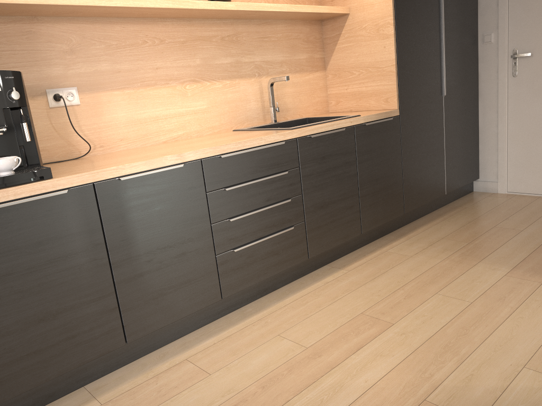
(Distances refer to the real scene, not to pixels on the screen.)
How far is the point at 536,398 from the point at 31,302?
5.75ft

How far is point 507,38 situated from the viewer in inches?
144

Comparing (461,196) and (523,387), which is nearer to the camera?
(523,387)

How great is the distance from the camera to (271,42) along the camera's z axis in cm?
310

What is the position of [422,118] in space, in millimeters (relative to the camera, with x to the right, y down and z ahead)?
(1077, -602, 3346)

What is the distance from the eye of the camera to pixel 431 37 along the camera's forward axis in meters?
3.33

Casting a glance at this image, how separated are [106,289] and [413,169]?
7.52 feet

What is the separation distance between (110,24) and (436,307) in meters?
2.11

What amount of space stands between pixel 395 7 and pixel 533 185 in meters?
1.90

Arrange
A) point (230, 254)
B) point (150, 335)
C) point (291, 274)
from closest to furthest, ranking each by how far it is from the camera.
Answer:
point (150, 335)
point (230, 254)
point (291, 274)

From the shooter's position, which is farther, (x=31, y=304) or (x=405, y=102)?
(x=405, y=102)

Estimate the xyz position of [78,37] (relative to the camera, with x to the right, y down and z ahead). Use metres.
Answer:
(-0.93, -0.80, 2.27)

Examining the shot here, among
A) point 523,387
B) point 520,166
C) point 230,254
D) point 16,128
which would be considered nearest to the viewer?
point 523,387

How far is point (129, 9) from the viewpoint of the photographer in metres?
2.22

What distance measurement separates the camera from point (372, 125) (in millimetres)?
2953

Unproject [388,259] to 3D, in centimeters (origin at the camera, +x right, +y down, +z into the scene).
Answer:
(71, 34, 284)

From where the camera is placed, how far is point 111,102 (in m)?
2.41

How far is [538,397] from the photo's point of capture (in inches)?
60.6

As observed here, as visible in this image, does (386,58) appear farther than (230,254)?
Yes

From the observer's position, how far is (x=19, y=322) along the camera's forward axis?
1659 mm

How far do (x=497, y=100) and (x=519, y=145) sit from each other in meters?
0.40

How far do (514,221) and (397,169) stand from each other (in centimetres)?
90

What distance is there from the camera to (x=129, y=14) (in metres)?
2.33
